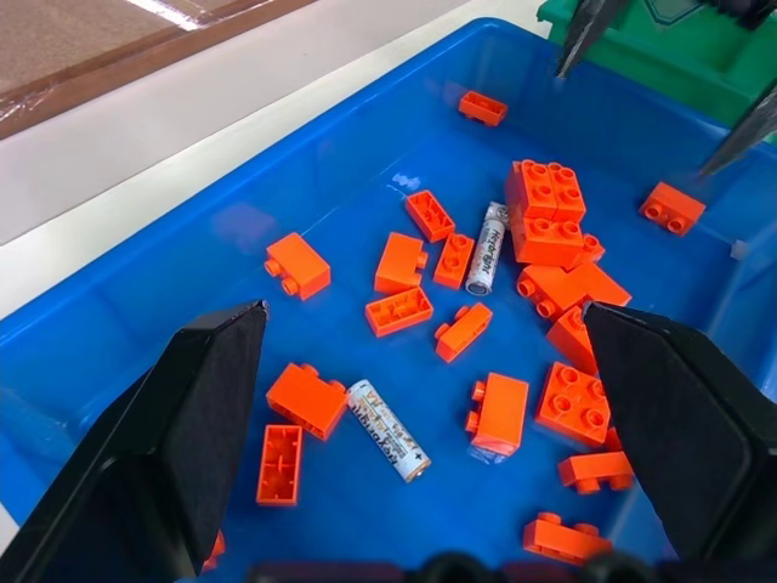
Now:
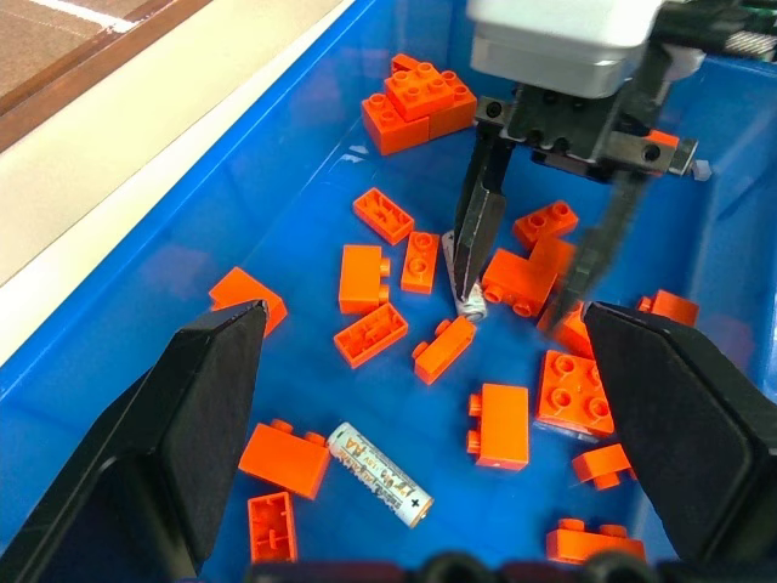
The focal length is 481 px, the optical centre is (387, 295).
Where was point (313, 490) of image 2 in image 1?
[328, 429]
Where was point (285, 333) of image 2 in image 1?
[326, 298]
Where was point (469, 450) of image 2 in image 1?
[467, 428]
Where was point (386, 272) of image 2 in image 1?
[422, 264]
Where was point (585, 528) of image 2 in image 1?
[562, 523]
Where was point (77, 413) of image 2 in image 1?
[140, 315]
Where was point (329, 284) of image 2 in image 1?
[373, 267]
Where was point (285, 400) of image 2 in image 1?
[315, 352]
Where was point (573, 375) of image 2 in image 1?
[575, 386]
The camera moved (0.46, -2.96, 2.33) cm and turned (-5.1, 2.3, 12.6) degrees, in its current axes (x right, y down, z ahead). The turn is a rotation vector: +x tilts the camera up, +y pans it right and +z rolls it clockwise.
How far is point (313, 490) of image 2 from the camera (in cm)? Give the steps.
Same point in image 1: (328, 429)
Lens distortion: small
Without the rotation = (328, 429) rotated by (5.1, -2.3, -12.6) degrees = (335, 396)
Shift in y = 396 - 490 = -94 px
Pixels from centre = 396 - 295 = 101 px
Depth = (focal length * move down - pixels from centre * move ahead) / shift = (481 * (-2.96) - 101 * 2.33) / (-94) = (-1423.76 - 235.33) / (-94) = -1659.09 / (-94) = 17.6 cm
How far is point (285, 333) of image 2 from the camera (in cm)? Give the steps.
Same point in image 1: (326, 298)
Lens distortion: small
Without the rotation = (326, 298) rotated by (5.1, -2.3, -12.6) degrees = (304, 271)
Shift in y = 271 - 333 = -62 px
Pixels from centre = 271 - 295 = -24 px
Depth = (focal length * move down - pixels from centre * move ahead) / shift = (481 * (-2.96) - (-24) * 2.33) / (-62) = (-1423.76 - (-55.92)) / (-62) = -1367.84 / (-62) = 22.1 cm
